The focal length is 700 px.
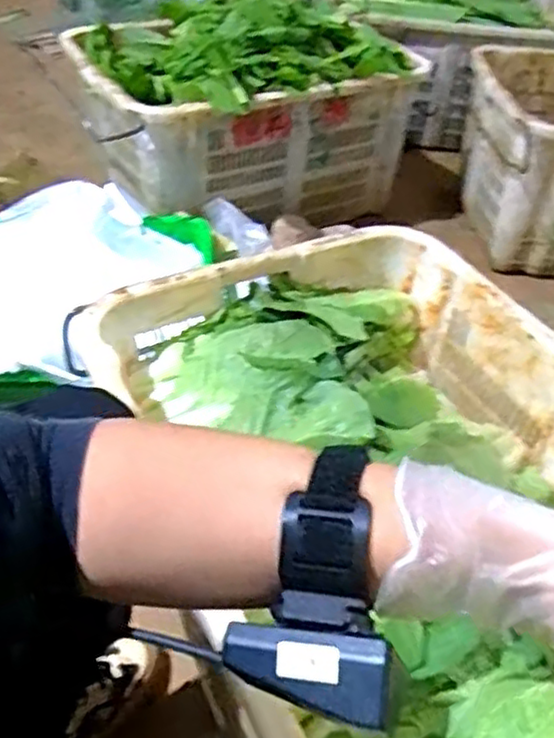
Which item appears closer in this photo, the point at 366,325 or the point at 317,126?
the point at 366,325

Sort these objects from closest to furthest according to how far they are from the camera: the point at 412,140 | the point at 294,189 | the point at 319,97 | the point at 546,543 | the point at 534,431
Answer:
the point at 546,543, the point at 534,431, the point at 319,97, the point at 294,189, the point at 412,140

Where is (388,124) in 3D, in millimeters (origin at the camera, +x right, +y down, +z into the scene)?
(238, -521, 1442)

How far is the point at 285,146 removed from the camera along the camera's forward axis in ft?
4.472

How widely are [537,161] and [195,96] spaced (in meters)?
0.652

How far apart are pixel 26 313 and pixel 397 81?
857mm

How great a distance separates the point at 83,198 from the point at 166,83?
0.328 metres

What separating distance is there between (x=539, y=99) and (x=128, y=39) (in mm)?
1003

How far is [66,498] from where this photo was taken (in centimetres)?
28.8

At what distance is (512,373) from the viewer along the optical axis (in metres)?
0.834

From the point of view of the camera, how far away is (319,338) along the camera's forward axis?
0.791 metres

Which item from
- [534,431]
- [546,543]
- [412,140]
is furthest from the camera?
[412,140]

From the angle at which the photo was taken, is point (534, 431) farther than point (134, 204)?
No

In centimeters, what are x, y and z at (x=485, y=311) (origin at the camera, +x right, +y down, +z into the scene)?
(25.0, -7.0, 83.0)

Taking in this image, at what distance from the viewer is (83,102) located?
1.289 metres

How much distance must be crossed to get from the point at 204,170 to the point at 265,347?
2.048 feet

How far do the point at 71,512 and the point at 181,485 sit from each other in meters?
0.045

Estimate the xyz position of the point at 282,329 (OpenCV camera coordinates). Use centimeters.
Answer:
(0.7, -4.7, 81.5)

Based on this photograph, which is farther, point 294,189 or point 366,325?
point 294,189

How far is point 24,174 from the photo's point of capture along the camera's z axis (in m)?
1.336

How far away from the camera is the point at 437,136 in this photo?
74.16 inches

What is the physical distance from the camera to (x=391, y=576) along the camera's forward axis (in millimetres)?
267

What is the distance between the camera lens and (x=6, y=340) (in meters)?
1.202
